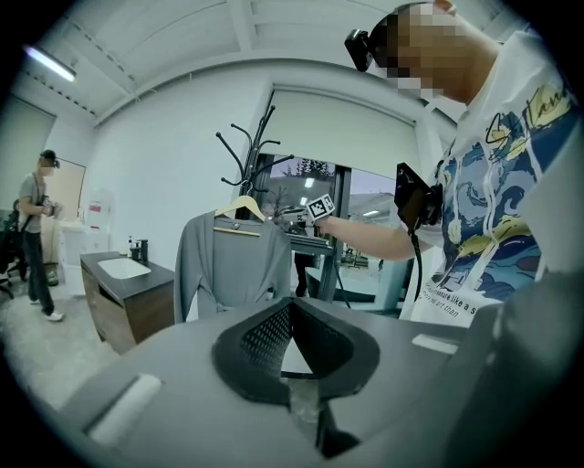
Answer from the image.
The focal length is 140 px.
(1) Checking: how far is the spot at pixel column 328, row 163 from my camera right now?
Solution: around 97.5 cm
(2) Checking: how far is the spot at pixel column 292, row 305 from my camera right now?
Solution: around 9.9 cm
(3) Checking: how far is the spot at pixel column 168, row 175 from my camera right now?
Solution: around 82.6 cm
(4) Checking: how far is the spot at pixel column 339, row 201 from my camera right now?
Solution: around 103.4 cm
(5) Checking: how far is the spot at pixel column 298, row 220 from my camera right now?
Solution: around 52.9 cm
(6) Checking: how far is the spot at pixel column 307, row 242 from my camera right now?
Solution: around 104.9 cm
